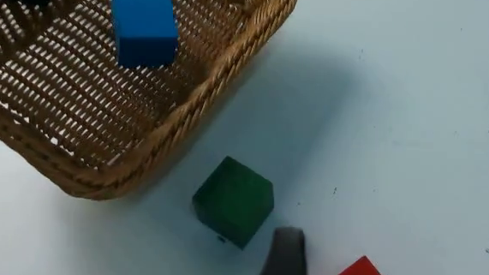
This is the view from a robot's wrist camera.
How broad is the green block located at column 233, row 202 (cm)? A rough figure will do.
6 cm.
